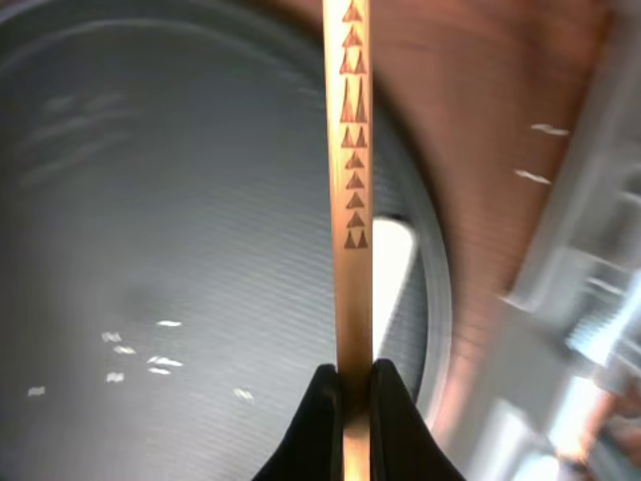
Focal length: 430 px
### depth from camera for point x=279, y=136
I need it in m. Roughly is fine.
about 0.24 m

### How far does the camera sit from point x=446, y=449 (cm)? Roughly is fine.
about 25 cm

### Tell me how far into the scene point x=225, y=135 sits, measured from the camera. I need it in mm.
about 248 mm

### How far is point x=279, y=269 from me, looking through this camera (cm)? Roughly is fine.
about 25 cm

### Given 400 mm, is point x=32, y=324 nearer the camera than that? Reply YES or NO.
YES

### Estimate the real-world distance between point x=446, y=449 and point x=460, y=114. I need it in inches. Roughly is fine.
about 7 in

